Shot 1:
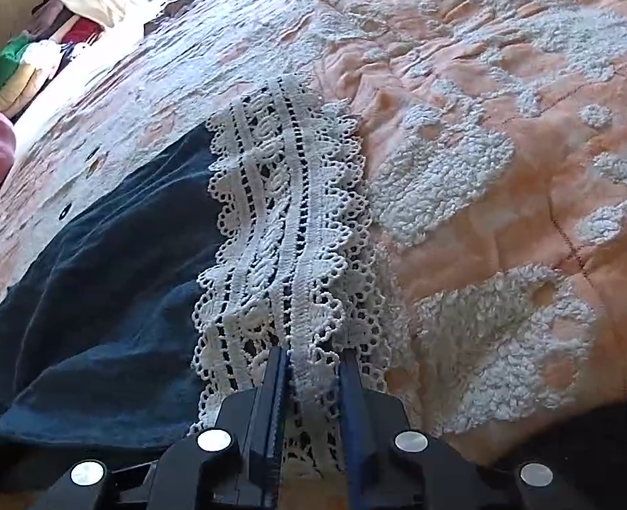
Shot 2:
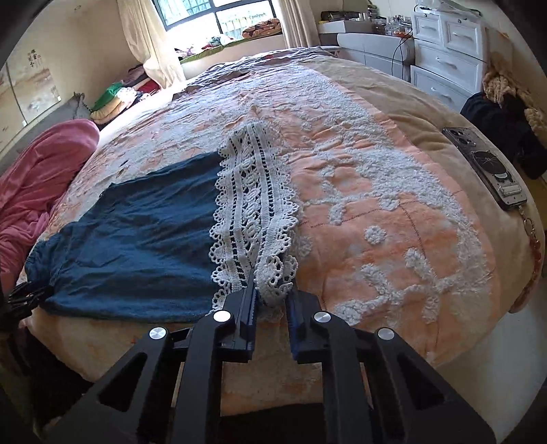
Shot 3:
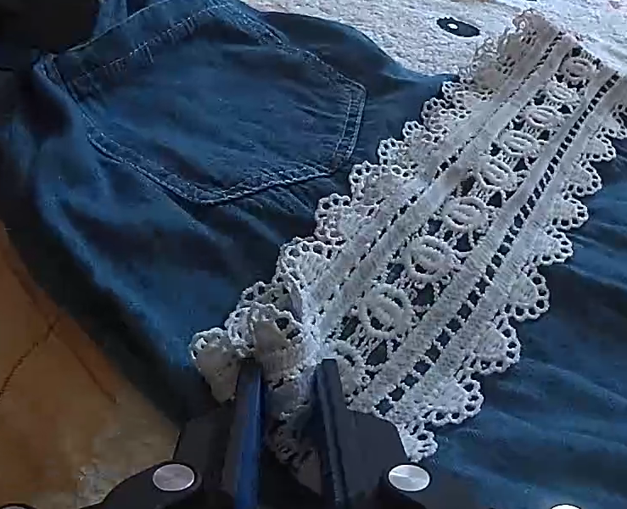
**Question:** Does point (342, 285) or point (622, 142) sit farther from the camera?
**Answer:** point (622, 142)

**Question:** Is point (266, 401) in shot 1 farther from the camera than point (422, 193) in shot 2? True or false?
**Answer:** false

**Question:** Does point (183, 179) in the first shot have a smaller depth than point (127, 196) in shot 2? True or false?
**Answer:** true

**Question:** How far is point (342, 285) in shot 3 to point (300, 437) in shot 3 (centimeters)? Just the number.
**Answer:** 4.3

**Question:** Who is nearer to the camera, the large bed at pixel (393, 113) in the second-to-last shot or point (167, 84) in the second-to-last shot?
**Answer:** large bed at pixel (393, 113) in the second-to-last shot

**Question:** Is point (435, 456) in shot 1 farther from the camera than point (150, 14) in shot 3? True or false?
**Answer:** false

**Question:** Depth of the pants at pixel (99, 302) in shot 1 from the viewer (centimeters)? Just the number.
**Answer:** 20.3

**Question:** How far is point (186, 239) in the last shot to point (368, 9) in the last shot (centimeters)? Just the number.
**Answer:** 23.5

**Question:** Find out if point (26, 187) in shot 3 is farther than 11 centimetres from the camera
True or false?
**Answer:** true

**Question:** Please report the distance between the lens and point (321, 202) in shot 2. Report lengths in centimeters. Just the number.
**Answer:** 16.9

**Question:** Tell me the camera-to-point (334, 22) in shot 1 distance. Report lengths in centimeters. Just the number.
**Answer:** 32.2

